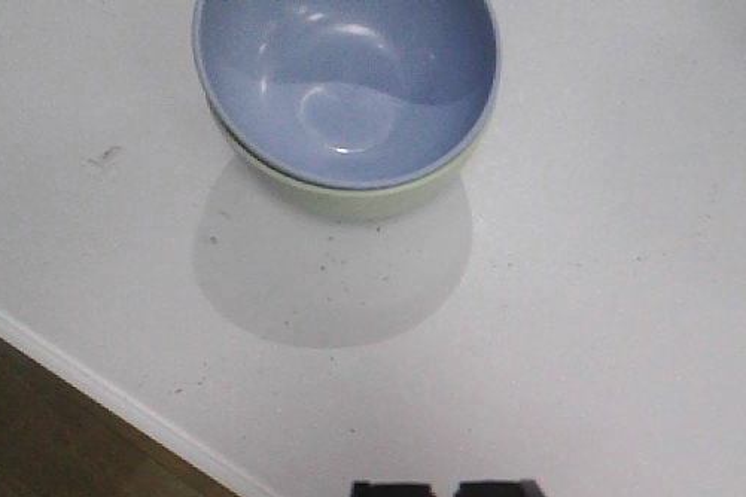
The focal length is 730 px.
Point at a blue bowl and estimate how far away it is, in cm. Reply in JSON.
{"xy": [358, 95], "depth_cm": 38.4}
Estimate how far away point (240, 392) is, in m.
0.337
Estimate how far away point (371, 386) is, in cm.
34.3
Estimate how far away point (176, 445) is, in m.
0.327
